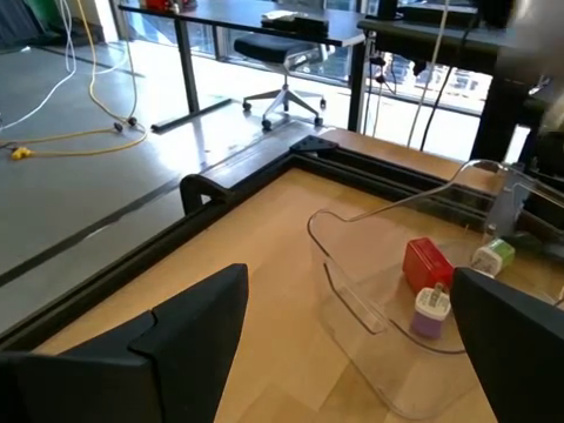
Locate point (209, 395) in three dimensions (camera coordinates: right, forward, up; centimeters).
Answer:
(-1.5, 8.2, -3.9)

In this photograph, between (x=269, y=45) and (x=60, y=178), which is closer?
(x=60, y=178)

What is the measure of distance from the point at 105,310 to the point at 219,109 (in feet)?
9.589

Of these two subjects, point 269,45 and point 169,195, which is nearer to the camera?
point 169,195

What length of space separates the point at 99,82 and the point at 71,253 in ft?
7.943

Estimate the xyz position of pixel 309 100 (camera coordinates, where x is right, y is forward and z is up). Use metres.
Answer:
(0.232, 3.132, 0.913)

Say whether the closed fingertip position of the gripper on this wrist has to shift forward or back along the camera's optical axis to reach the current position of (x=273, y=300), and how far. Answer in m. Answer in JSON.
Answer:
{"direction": "forward", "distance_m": 0.286}

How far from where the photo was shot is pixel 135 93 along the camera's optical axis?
339.1 centimetres

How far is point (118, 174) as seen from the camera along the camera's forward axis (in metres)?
2.321

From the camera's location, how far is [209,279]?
0.096 metres

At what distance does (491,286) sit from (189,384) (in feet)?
0.226

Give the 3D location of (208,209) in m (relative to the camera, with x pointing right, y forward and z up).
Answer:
(-0.094, 0.501, 0.002)

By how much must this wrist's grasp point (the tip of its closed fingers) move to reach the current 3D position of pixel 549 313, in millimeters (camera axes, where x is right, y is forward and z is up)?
(34, -38, 0)

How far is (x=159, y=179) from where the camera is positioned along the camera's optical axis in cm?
227.0

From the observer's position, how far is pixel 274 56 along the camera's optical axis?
256.8 cm

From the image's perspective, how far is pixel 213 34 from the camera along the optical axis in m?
3.762

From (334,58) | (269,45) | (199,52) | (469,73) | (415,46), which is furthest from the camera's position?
(199,52)

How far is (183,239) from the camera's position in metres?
0.466

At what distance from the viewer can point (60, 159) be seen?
2.467 metres

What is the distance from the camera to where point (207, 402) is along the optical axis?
3.16 inches

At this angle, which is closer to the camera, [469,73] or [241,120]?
[469,73]

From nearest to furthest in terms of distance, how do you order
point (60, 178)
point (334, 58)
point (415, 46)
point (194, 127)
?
point (415, 46) < point (60, 178) < point (194, 127) < point (334, 58)

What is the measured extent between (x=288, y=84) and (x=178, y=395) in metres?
3.127

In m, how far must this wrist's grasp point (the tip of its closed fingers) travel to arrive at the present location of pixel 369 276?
0.326

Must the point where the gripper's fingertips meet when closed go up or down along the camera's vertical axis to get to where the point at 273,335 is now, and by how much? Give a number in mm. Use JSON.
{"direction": "down", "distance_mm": 97}

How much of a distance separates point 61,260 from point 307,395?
170.7 centimetres

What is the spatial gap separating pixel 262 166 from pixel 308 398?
36.0cm
